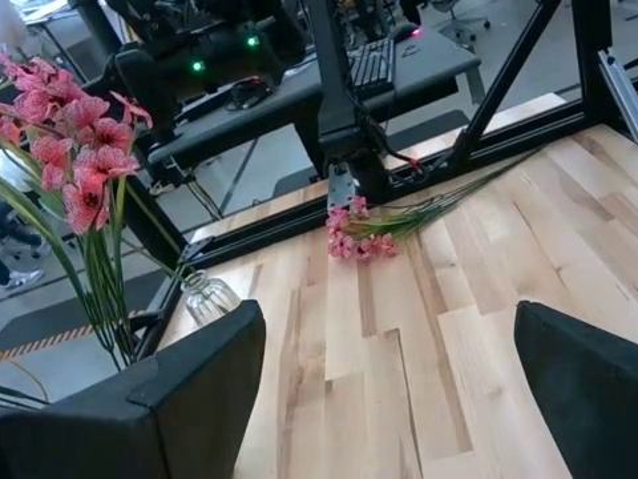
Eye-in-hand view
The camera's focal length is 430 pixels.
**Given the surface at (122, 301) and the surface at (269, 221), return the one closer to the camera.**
the surface at (122, 301)

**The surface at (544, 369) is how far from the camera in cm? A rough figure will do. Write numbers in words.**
nine centimetres

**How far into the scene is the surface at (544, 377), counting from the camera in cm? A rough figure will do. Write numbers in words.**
nine centimetres

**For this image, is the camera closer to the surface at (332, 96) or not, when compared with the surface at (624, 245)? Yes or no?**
no

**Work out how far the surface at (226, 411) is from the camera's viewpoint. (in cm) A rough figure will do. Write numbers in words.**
eight centimetres

